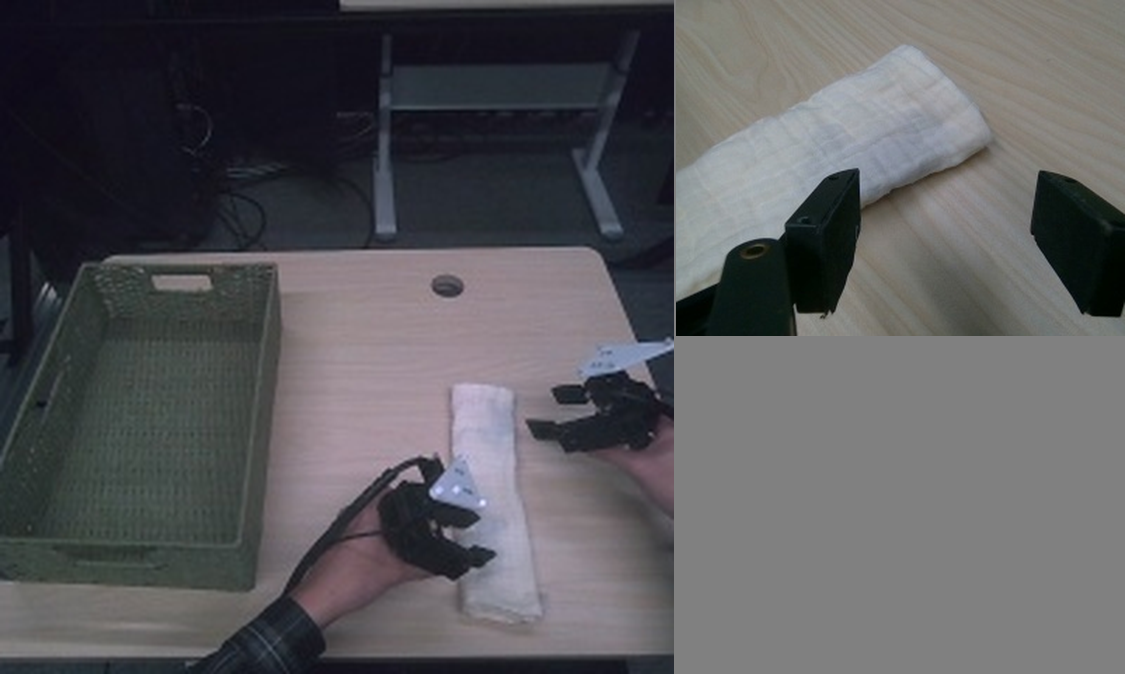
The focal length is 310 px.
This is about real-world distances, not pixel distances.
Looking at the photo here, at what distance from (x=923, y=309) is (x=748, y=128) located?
13.7 cm

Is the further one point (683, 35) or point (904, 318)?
point (683, 35)

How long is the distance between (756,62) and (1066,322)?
0.757 ft

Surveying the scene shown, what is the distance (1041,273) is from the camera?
13.0cm

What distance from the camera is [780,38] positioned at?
0.723 feet

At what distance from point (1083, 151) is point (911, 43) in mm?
129

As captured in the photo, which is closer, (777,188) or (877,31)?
(777,188)

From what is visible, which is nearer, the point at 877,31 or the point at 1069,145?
the point at 1069,145

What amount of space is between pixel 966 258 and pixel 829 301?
0.080 metres

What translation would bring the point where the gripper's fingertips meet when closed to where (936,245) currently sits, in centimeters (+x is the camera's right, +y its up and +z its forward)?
(0.2, -2.9, 2.8)

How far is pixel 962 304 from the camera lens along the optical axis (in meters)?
0.127

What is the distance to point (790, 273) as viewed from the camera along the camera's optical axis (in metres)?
0.070

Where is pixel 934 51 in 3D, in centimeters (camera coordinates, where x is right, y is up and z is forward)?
(2.3, 7.8, 20.1)

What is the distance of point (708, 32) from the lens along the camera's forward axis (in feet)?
0.756

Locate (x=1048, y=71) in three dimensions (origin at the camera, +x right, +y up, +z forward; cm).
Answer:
(9.3, 6.0, 18.5)

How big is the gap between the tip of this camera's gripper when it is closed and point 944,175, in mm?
46

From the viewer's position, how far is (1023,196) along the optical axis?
0.147 m

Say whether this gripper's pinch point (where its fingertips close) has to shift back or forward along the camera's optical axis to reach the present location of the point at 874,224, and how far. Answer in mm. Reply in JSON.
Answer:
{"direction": "forward", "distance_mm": 35}

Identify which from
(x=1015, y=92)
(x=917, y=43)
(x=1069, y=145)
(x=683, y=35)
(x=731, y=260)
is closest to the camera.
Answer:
(x=731, y=260)

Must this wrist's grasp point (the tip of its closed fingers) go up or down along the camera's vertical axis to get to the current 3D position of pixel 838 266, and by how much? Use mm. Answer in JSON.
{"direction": "down", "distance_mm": 18}

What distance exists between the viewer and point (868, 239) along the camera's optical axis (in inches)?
5.65

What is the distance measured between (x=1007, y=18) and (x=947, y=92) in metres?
0.091

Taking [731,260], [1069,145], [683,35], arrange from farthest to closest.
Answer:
[683,35]
[1069,145]
[731,260]

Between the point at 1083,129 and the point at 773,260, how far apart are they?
0.547ft

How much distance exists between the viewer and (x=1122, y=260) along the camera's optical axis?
64mm

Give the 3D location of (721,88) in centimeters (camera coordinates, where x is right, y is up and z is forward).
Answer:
(-11.4, 5.1, 20.0)

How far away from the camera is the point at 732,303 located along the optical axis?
0.054 m
